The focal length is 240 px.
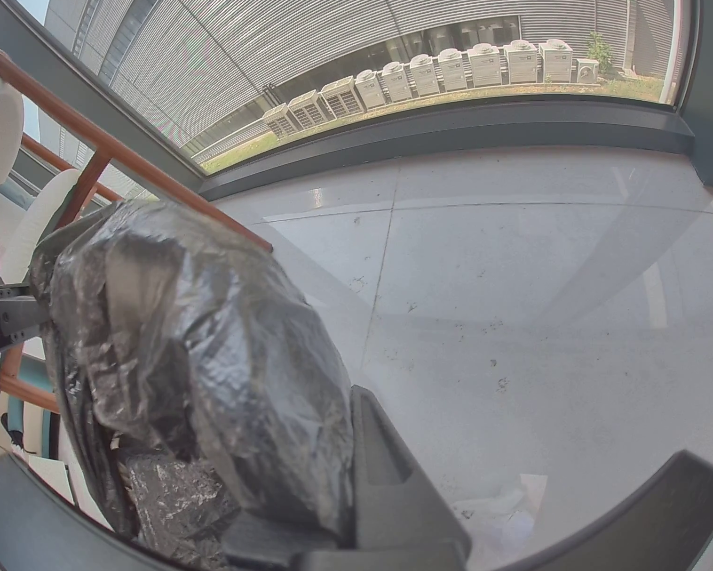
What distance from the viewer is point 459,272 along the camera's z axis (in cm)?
35.1

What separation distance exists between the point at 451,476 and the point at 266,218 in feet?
2.118

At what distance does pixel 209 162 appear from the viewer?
2.392 feet

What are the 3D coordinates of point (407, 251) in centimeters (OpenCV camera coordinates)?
(8.4, -5.5, 40.0)

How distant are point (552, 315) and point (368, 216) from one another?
0.348 metres

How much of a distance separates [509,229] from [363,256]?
0.247 m

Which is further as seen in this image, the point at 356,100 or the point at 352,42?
the point at 356,100

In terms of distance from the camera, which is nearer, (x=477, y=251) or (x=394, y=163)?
(x=477, y=251)

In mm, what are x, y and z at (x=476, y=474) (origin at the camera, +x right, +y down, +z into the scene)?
(150, 236, 245)

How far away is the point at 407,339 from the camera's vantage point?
1.146 ft

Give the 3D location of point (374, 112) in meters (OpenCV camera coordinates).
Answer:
(0.042, -0.379, 0.464)

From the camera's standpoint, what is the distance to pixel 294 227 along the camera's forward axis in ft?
1.770

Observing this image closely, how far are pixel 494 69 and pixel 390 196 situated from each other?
32.2cm

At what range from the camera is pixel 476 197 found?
1.242 ft

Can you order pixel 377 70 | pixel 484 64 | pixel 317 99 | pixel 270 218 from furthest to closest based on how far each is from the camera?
1. pixel 270 218
2. pixel 317 99
3. pixel 377 70
4. pixel 484 64

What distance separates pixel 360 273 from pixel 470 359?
0.726ft

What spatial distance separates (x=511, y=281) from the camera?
1.026 feet

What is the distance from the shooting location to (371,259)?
16.66 inches

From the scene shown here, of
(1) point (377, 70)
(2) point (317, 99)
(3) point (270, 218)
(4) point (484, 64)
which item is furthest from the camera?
(3) point (270, 218)

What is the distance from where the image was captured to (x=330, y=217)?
502 mm

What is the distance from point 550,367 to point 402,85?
1.774 ft

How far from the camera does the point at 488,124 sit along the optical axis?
0.353m
